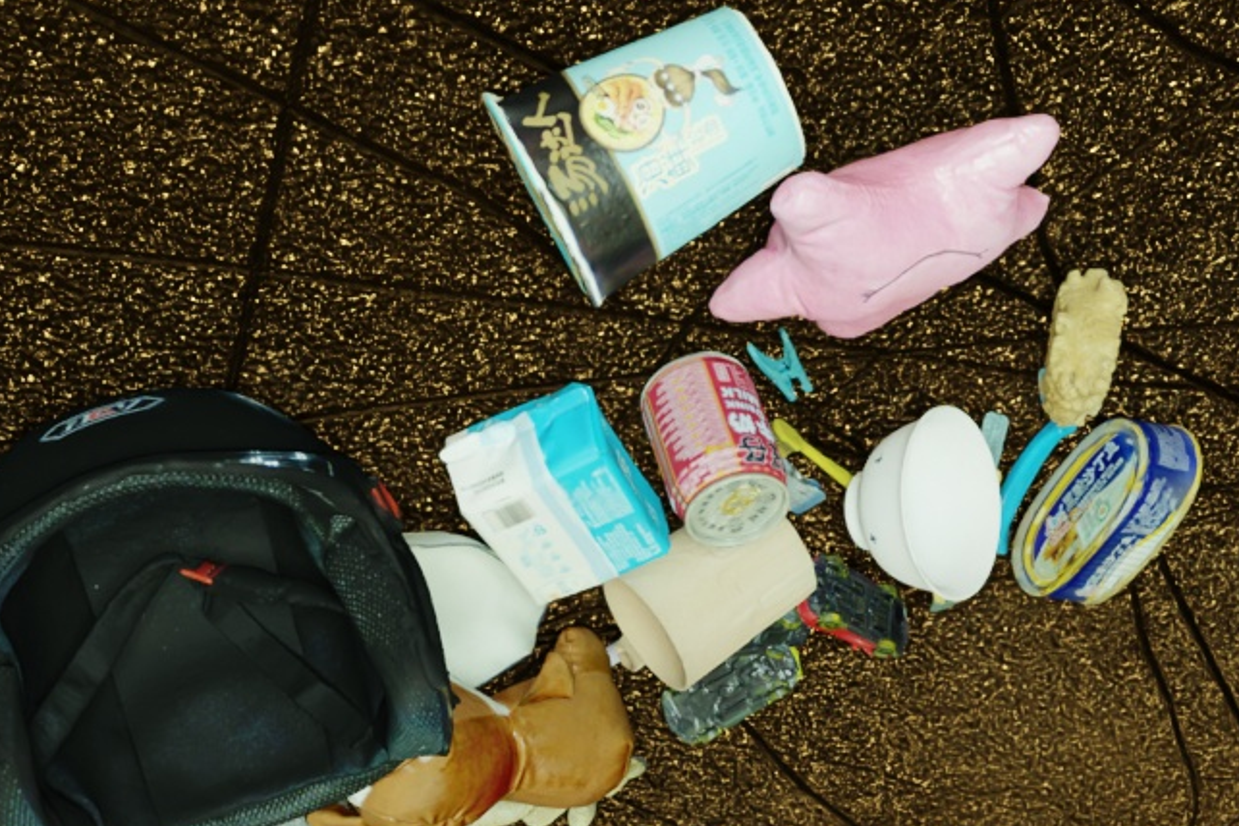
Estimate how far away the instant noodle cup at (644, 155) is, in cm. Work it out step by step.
Edge pixels: (534, 204), (780, 74)
True size across the view ≈ 12.7 cm
Size in the image = √((780 - 534)² + (204 - 74)²) = 278 px
Focal length ≈ 1770 px
Distance from the camera = focal length · true size / size in the image = 1770 · 12.7 / 278 = 80.9 cm
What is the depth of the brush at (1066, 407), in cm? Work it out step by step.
Edge pixels: (1085, 271), (1006, 551)
True size across the view ≈ 17.9 cm
Size in the image = √((1085 - 1006)² + (551 - 271)²) = 291 px
Distance from the camera = focal length · true size / size in the image = 1770 · 17.9 / 291 = 108.9 cm
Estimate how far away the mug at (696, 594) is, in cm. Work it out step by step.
Edge pixels: (623, 662), (797, 530)
True size across the view ≈ 13.5 cm
Size in the image = √((797 - 623)² + (662 - 530)²) = 218 px
Distance from the camera = focal length · true size / size in the image = 1770 · 13.5 / 218 = 109.6 cm
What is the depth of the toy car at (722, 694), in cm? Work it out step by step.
Edge pixels: (667, 727), (799, 657)
True size across the view ≈ 10.4 cm
Size in the image = √((799 - 667)² + (727 - 657)²) = 149 px
Distance from the camera = focal length · true size / size in the image = 1770 · 10.4 / 149 = 123.5 cm
